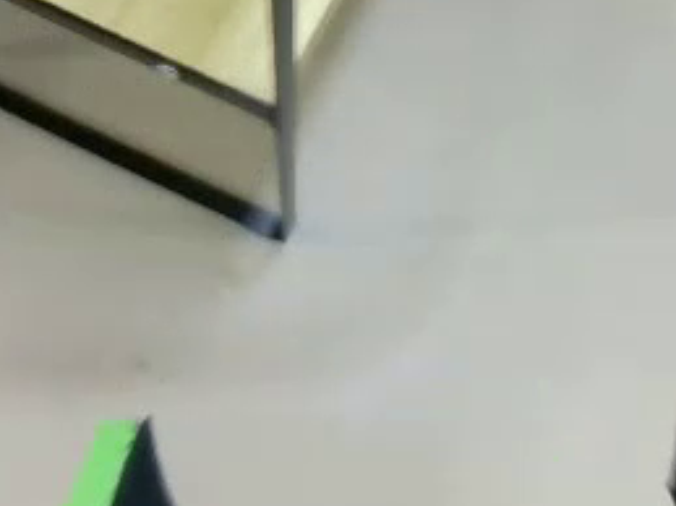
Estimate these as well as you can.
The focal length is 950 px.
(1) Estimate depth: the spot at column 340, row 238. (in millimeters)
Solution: 435 millimeters
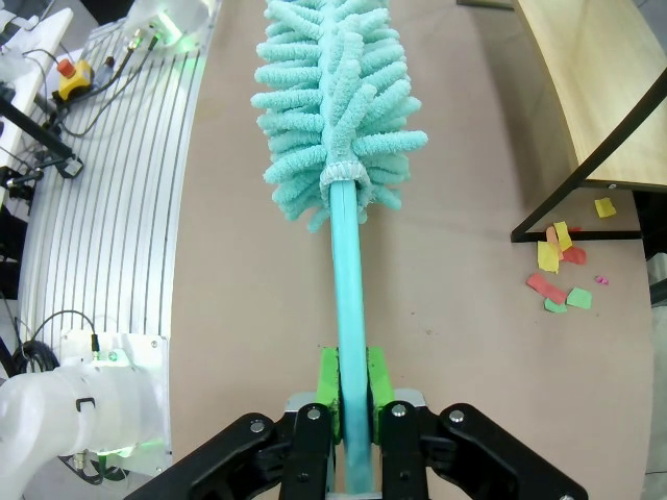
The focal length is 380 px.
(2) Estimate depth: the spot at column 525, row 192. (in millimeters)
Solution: 401 millimeters
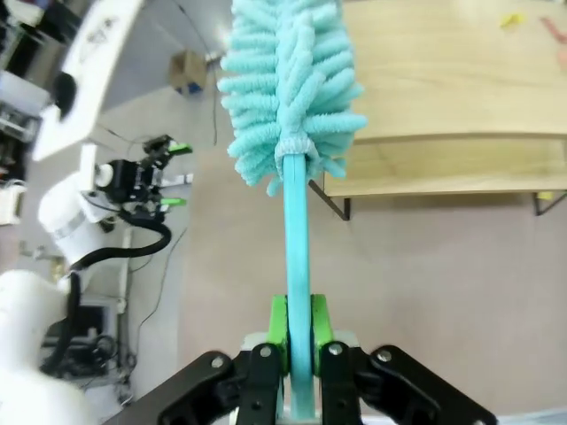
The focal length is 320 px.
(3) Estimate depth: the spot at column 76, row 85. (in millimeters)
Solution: 1293 millimeters
